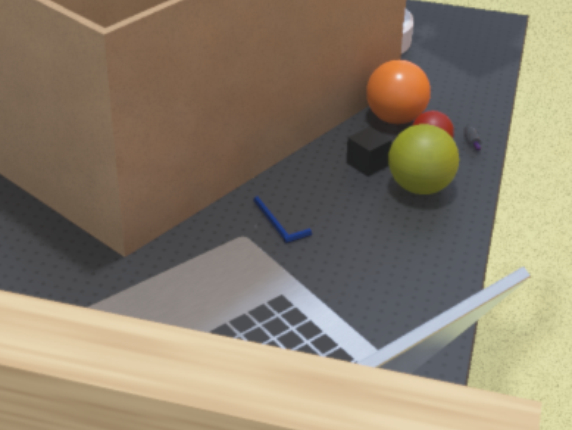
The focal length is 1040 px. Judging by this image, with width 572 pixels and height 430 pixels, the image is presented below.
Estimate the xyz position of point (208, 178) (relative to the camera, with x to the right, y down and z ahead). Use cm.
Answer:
(-7.2, -3.3, 95.9)

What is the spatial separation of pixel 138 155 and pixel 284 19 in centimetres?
19.1

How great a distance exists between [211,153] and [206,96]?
63 millimetres

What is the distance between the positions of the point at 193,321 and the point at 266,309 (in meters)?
0.061

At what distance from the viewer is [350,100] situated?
1.090 meters

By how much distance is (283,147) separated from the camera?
40.62 inches

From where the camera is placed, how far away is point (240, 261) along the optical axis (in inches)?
35.29

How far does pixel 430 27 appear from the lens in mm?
1270

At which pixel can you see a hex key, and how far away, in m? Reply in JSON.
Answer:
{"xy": [278, 226], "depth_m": 0.945}

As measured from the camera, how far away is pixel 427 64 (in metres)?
1.198

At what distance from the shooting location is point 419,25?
4.176 ft

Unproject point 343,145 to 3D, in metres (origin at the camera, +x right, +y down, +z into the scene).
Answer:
(0.059, -0.072, 1.062)

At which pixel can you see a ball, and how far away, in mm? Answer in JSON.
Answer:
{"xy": [424, 159], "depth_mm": 953}

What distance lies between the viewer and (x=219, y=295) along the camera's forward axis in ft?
2.828

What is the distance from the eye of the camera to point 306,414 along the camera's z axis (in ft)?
0.659

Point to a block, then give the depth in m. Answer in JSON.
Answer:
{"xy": [368, 150], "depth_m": 1.002}
